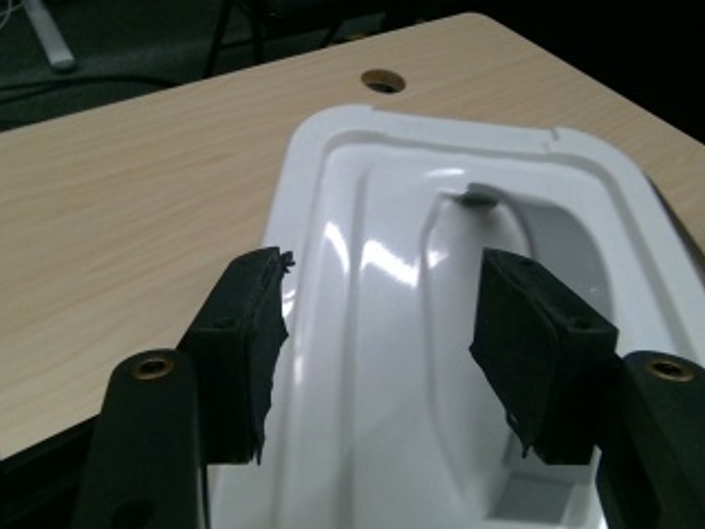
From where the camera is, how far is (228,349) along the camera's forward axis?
0.242 feet

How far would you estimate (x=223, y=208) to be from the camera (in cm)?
37.3

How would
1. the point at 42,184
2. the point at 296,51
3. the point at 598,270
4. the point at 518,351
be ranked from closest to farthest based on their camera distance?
the point at 518,351 → the point at 598,270 → the point at 42,184 → the point at 296,51

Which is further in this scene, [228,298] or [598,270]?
[598,270]

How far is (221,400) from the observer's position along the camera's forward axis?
7.6cm

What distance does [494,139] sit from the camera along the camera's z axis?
257mm

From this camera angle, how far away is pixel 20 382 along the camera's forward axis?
0.268 metres

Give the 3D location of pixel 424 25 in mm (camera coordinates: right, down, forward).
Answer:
(93, -312, 625)

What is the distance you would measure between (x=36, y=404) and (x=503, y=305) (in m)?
0.275

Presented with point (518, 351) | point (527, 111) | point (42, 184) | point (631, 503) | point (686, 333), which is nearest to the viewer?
point (631, 503)

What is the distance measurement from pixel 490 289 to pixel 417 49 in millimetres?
551

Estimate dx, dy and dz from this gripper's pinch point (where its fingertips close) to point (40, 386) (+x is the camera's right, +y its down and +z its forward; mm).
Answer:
(-185, 62, 154)

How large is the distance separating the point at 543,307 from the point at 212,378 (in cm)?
5.6

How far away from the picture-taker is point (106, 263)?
32.6 centimetres

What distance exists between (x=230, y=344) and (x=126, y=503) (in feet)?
0.095

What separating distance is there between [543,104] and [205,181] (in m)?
0.382

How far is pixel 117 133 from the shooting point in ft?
1.351

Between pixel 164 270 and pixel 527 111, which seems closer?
pixel 164 270

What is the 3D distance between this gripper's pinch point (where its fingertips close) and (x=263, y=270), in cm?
3.1

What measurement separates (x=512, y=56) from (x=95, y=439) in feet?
2.158

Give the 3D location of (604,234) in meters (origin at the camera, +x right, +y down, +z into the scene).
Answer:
(0.122, -0.014, 0.234)

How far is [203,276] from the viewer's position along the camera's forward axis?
331mm

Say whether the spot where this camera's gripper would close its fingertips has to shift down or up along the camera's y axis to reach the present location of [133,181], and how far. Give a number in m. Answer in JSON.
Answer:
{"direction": "up", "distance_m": 0.074}

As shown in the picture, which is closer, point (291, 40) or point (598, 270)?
point (598, 270)

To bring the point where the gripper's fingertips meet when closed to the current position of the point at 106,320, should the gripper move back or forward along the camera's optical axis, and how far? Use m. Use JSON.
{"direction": "forward", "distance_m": 0.186}

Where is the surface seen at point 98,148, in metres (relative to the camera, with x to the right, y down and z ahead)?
(-0.214, -0.097, 0.396)

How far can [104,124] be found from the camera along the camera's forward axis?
418 mm
